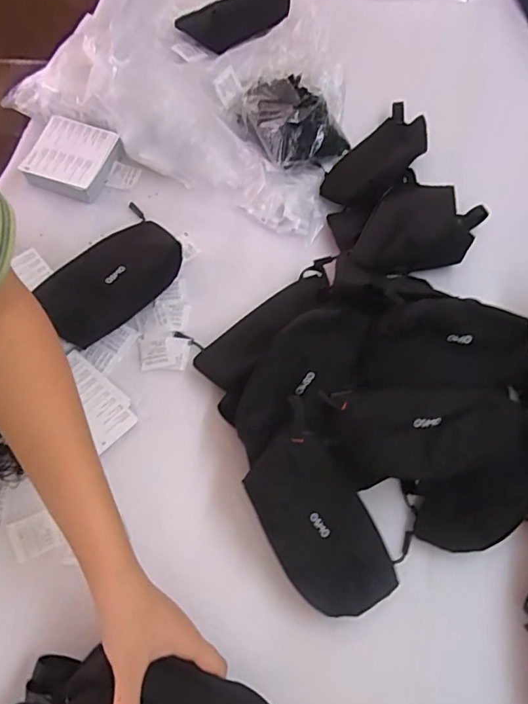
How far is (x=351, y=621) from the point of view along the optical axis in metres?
0.492

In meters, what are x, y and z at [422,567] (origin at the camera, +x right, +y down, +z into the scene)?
(0.163, 0.221, 0.508)

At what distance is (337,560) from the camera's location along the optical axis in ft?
1.582

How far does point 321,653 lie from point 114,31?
756 mm

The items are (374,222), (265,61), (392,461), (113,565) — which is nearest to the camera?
(113,565)

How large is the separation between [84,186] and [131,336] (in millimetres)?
208

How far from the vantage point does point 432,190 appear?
0.670 meters

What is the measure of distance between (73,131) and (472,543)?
694 millimetres

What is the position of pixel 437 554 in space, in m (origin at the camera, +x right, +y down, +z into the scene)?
(0.180, 0.209, 0.511)

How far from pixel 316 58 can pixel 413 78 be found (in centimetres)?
30.2

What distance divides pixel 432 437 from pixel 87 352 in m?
0.388

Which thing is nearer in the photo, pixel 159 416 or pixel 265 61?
pixel 159 416

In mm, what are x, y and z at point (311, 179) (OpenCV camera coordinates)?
(65, -234, 686)

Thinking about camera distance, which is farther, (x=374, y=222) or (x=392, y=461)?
(x=374, y=222)

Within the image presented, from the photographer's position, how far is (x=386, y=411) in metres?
0.485

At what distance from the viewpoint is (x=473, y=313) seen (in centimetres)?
50.8

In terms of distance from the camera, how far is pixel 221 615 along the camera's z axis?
471 millimetres

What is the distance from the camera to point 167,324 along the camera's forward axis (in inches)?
23.36

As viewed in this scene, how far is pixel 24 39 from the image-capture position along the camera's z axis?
4.477 ft

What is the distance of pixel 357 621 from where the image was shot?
0.492m

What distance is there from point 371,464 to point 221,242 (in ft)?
1.131

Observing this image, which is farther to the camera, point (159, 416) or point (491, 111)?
point (491, 111)

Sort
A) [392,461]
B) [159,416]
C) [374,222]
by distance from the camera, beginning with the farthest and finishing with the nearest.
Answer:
[374,222] > [159,416] > [392,461]
